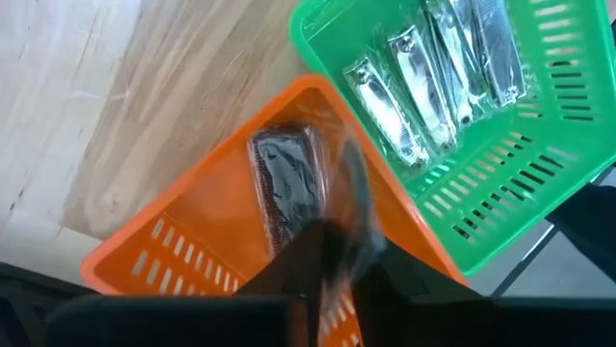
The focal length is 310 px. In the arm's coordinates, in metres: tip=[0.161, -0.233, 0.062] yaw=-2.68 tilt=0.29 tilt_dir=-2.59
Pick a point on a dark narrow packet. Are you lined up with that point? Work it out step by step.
Dark narrow packet: at (287, 185)
Going straight down, the gripper lands at: (303, 186)
Error right in the picture ≈ -0.008 m
Error up in the picture ≈ 0.000 m
Picture right, in the arm's axes = (cos(yaw), sin(yaw)) = (cos(-2.68), sin(-2.68)) = (-0.895, -0.445)
Picture up, in the arm's axes = (-sin(yaw), cos(yaw)) = (0.445, -0.895)
Move = error right * picture right + error up * picture up = -0.008 * (-0.895, -0.445) + 0.000 * (0.445, -0.895) = (0.007, 0.004) m
Target = tip + move = (0.161, -0.233) + (0.007, 0.004) = (0.168, -0.229) m
Distance to move = sqrt(0.007^2 + 0.004^2) = 0.008 m
Lined up (within 0.02 m)? 0.008 < 0.02, so yes
